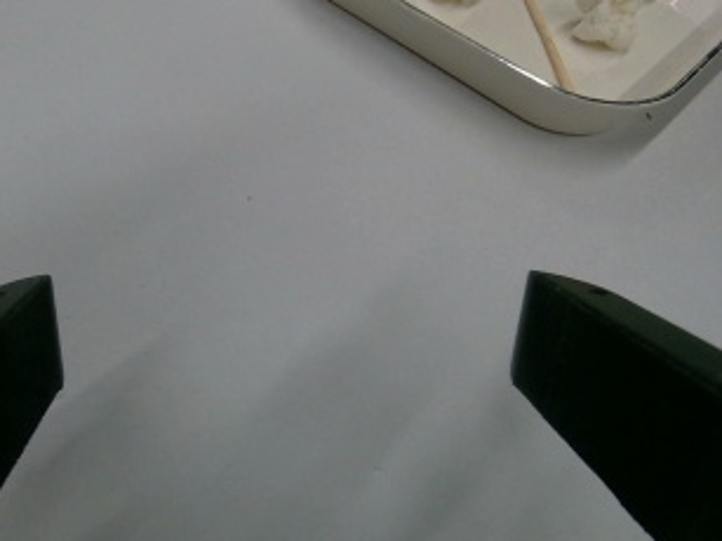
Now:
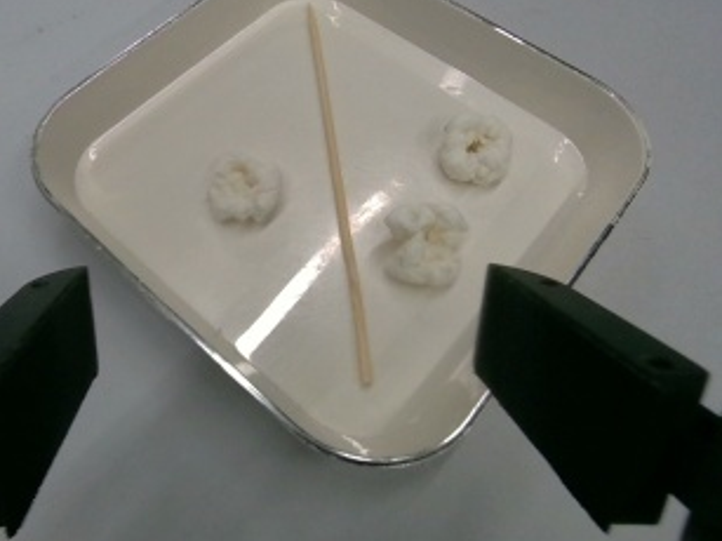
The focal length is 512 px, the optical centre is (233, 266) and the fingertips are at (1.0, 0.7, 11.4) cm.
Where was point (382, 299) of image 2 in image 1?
[571, 52]
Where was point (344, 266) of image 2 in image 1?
[537, 31]
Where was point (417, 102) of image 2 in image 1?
out of view
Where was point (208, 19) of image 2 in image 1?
out of view
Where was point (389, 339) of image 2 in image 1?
[581, 76]
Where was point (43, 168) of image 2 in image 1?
out of view
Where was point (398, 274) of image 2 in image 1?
[587, 32]
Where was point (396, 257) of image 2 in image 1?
[585, 20]
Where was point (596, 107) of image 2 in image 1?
out of view
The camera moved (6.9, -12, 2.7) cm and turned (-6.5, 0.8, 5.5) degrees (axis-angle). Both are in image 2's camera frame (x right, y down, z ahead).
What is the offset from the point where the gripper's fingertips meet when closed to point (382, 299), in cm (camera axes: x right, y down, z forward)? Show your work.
Match in image 1: (571, 52)
Lens distortion: small
Without the rotation = (571, 52) rotated by (6.5, -0.8, -5.5) degrees = (555, -51)
Shift in y = -51 − 299 = -350 px
Pixels from centre = -51 − 266 = -317 px
Depth = (focal length × move down − pixels from centre × move ahead) / shift = (512 × (-12) − (-317) × 2.7) / (-350) = (-6144 − (-855.9)) / (-350) = -5288.1 / (-350) = 15.1 cm
Right of the camera = (x − centre x) × depth / focal length = (382 − 233) × 15.1 / 512 = 4.4 cm
Down from the camera = (y − centre y) × depth / focal length = (299 − 266) × 15.1 / 512 = 1.0 cm
From the fingertips = (right, down, depth) − fingertips = (4.4, 1.0, 15.1) − (1.0, 0.7, 11.4) = (3.4, 0.3, 3.7) cm
Would the fingertips close on that exact spot? no
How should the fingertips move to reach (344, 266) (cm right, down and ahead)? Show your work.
Match in image 1: (537, 31)
Lens distortion: small
Without the rotation = (537, 31) rotated by (6.5, -0.8, -5.5) degrees = (519, -71)
Shift in y = -71 − 266 = -337 px
Pixels from centre = -71 − 266 = -337 px
Depth = (focal length × move down − pixels from centre × move ahead) / shift = (512 × (-12) − (-337) × 2.7) / (-337) = (-6144 − (-909.9)) / (-337) = -5234.1 / (-337) = 15.5 cm
Right of the camera = (x − centre x) × depth / focal length = (344 − 233) × 15.5 / 512 = 3.4 cm
Down from the camera = (y − centre y) × depth / focal length = (266 − 266) × 15.5 / 512 = 0.0 cm
From the fingertips = (right, down, depth) − fingertips = (3.4, 0.0, 15.5) − (1.0, 0.7, 11.4) = (2.4, -0.7, 4.1) cm
Would the fingertips close on that exact spot? no
